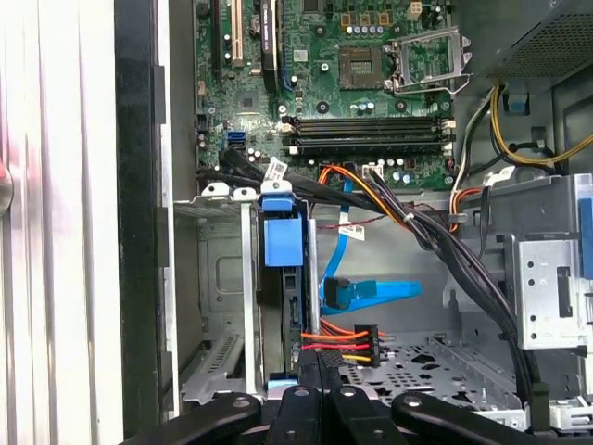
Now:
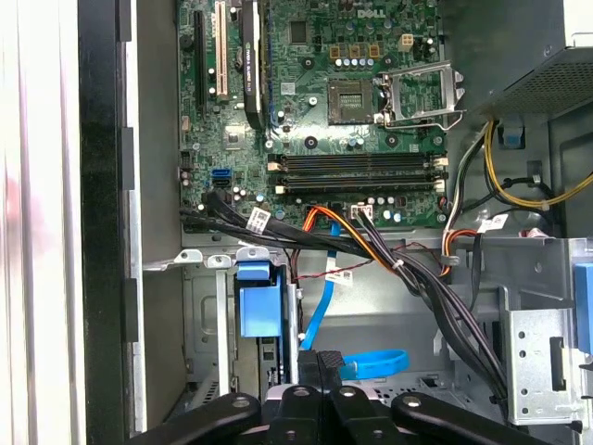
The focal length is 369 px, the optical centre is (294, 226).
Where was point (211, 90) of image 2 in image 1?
[227, 55]
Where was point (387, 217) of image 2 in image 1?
[397, 178]
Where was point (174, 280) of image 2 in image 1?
[191, 239]
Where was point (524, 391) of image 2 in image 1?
[533, 318]
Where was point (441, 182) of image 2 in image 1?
[449, 143]
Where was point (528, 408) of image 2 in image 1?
[537, 333]
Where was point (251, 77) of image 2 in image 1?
[268, 36]
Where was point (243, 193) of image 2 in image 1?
[257, 154]
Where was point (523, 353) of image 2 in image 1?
[531, 282]
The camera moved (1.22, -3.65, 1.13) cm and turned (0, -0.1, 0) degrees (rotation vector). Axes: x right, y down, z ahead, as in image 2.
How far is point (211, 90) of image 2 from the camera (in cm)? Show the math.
In image 1: (227, 55)
Lens distortion: small
Without the rotation = (227, 55) rotated by (0, 0.1, 0) degrees = (228, 55)
Shift in y = 55 - 90 = -35 px
Pixels from centre = 55 - 226 = -171 px
Depth = (focal length · move down - pixels from centre · move ahead) / shift = (369 · (-3.65) - (-171) · 1.13) / (-35) = (-1346.85 - (-193.23)) / (-35) = -1153.62 / (-35) = 33.0 cm
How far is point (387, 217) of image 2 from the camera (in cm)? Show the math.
In image 1: (397, 178)
Lens distortion: small
Without the rotation = (397, 178) rotated by (0, 0.1, 0) degrees = (398, 178)
Shift in y = 178 - 217 = -39 px
Pixels from centre = 178 - 226 = -48 px
Depth = (focal length · move down - pixels from centre · move ahead) / shift = (369 · (-3.65) - (-48) · 1.13) / (-39) = (-1346.85 - (-54.24)) / (-39) = -1292.61 / (-39) = 33.1 cm
